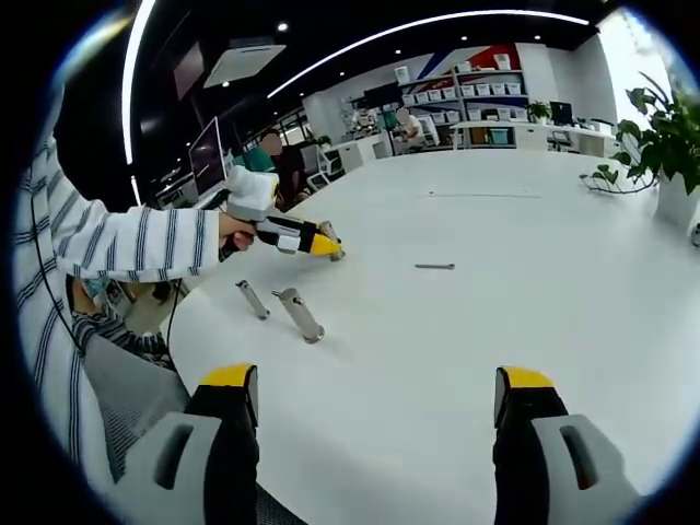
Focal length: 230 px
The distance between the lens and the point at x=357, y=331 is 24.0 centimeters.
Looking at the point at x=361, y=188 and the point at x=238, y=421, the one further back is the point at x=361, y=188.
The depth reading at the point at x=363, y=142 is 328.0 centimeters.
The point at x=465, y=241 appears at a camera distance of 31.6 centimeters.
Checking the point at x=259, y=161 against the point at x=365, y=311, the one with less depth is the point at x=365, y=311.
